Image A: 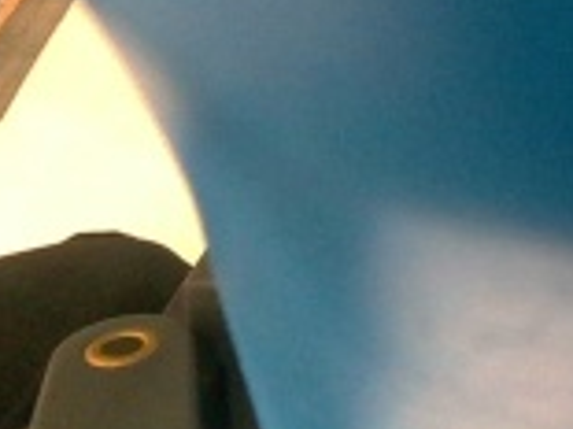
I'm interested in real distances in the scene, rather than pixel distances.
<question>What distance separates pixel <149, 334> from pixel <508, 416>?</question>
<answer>Roughly 37 millimetres.</answer>
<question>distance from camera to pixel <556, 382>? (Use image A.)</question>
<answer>Somewhere near 58 millimetres.</answer>
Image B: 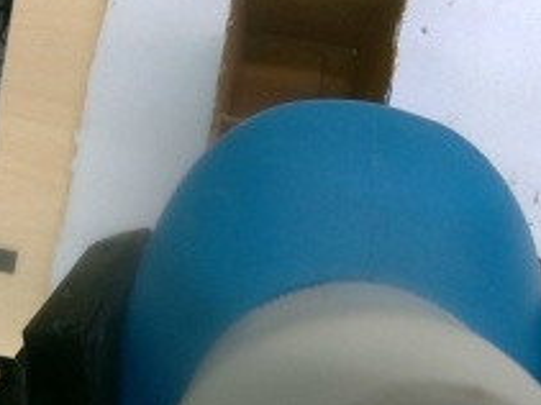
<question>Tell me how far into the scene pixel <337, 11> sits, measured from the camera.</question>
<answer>Looks like 411 millimetres.</answer>
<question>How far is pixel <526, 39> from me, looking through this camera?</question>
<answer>Pixel <526, 39> sits about 496 millimetres away.</answer>
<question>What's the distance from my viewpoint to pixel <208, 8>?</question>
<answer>Roughly 497 millimetres.</answer>
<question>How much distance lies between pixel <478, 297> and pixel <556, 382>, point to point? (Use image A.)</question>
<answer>Around 10 millimetres.</answer>
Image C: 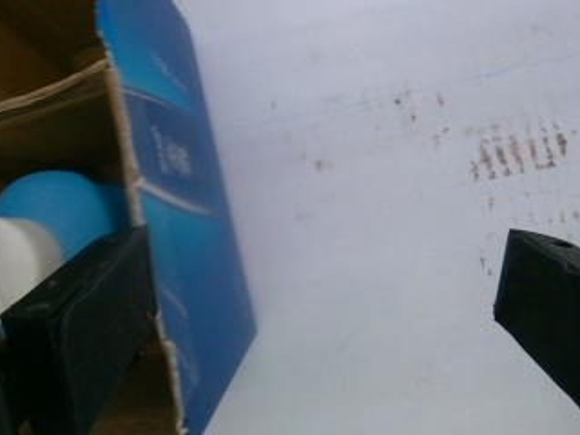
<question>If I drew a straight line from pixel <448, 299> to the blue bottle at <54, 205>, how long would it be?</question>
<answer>Best guess: 269 millimetres.</answer>
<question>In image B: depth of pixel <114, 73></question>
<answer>Around 496 millimetres.</answer>
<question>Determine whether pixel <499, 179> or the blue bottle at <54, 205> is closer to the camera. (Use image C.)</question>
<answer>Should be the blue bottle at <54, 205>.</answer>
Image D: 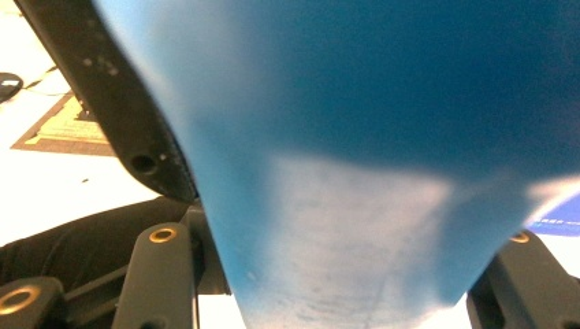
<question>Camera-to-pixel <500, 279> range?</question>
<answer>Close to 63 millimetres.</answer>
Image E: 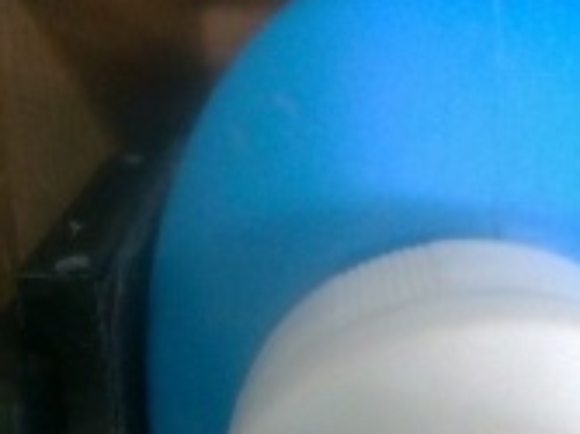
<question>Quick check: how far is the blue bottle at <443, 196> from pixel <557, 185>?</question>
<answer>I get 11 millimetres.</answer>
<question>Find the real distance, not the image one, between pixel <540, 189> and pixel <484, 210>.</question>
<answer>My estimate is 6 millimetres.</answer>
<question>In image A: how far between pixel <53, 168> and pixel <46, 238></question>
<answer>Just about 131 millimetres.</answer>
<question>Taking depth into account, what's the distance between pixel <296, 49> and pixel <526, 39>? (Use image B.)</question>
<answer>~199 millimetres</answer>
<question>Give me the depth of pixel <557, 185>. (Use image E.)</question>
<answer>About 71 millimetres.</answer>
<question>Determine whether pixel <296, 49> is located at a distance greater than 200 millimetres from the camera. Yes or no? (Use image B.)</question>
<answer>Yes</answer>
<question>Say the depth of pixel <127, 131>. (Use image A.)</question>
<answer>Pixel <127, 131> sits about 1287 millimetres away.</answer>
